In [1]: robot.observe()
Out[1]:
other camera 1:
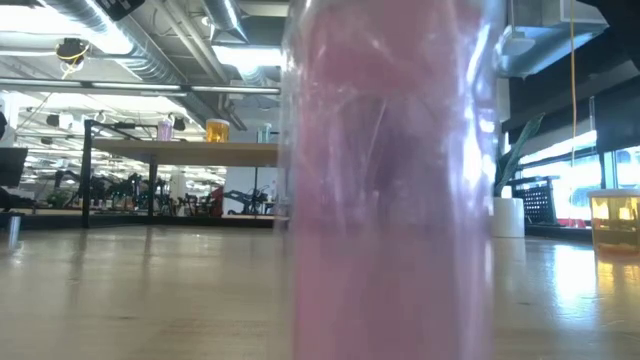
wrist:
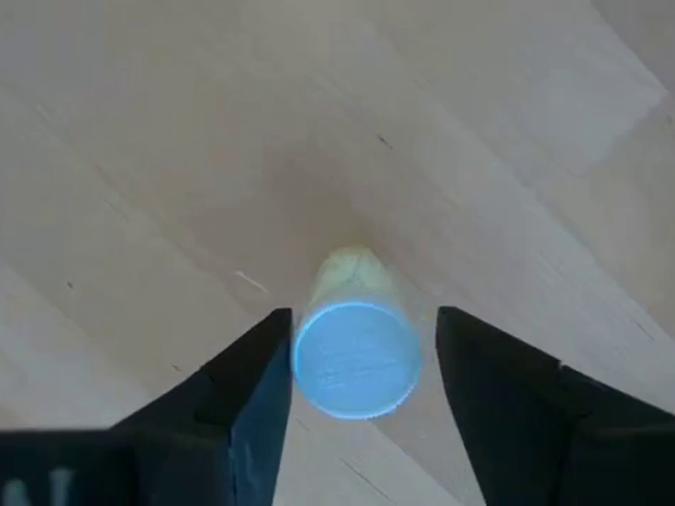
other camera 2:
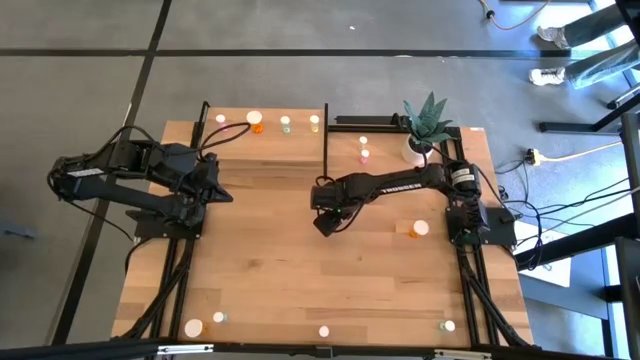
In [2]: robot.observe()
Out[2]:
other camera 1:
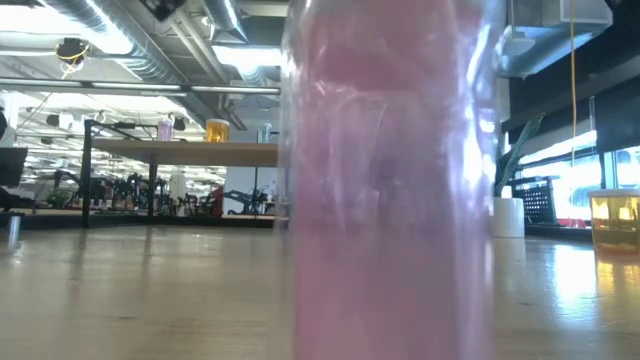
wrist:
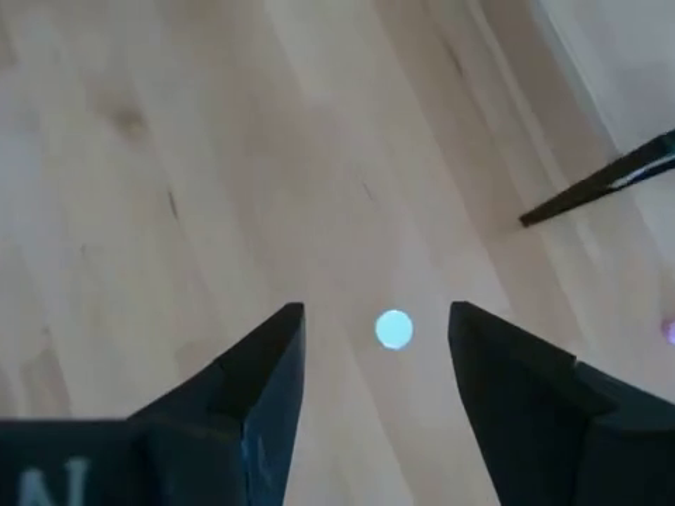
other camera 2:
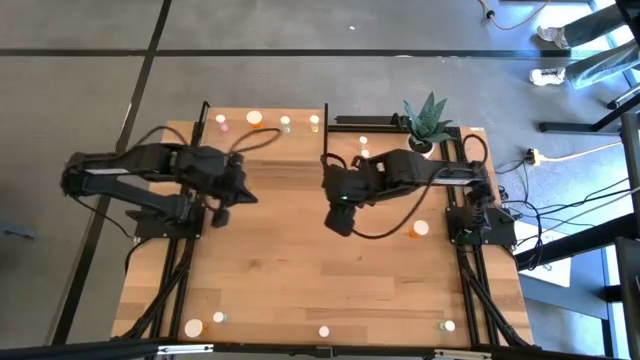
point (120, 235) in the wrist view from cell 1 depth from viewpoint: 15.4 cm
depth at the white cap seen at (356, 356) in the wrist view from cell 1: 9.0 cm
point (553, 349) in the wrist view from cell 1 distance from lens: 15.5 cm
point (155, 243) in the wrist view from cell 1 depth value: 15.4 cm
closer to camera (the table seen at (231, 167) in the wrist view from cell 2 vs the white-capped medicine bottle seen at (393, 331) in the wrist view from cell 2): The white-capped medicine bottle
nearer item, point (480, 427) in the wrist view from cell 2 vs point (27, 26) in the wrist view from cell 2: Point (480, 427) in the wrist view from cell 2
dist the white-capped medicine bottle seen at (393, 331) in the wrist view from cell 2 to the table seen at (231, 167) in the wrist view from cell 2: 20.6 cm
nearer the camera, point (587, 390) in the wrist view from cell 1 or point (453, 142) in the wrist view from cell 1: Point (587, 390) in the wrist view from cell 1
